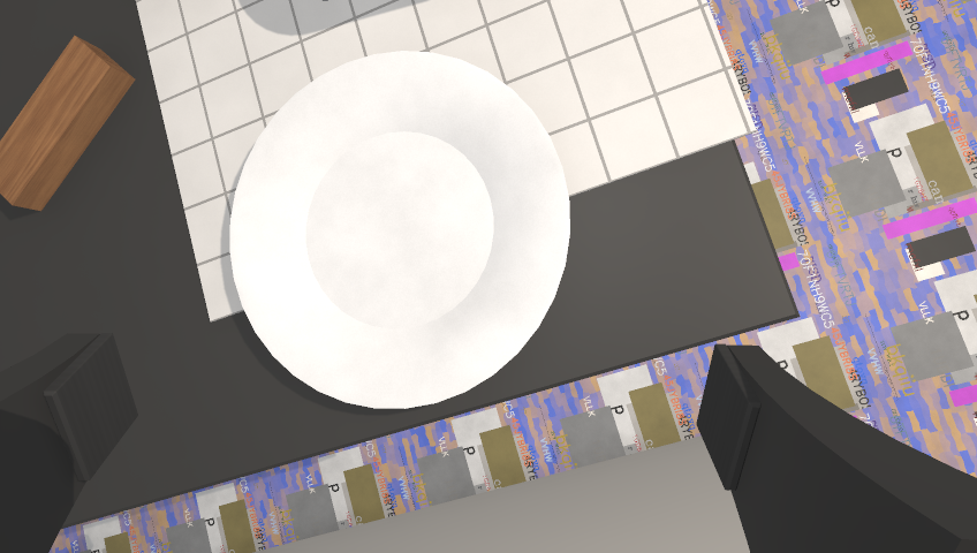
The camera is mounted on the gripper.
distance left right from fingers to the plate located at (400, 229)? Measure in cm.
Left by 3.7 centimeters
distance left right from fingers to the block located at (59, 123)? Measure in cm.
Left by 25.3 centimeters
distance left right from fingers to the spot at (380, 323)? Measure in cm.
Left by 4.7 centimeters
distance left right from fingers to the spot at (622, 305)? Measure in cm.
Right by 8.1 centimeters
